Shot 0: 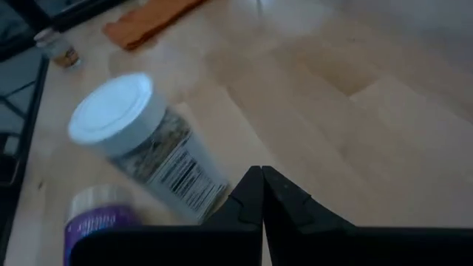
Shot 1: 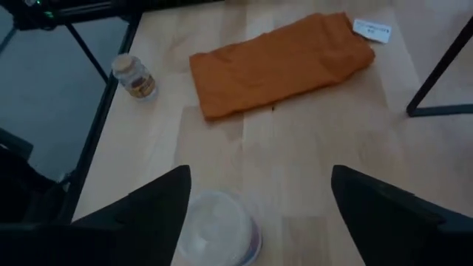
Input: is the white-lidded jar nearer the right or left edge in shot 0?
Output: left
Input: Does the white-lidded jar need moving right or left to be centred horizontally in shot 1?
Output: right
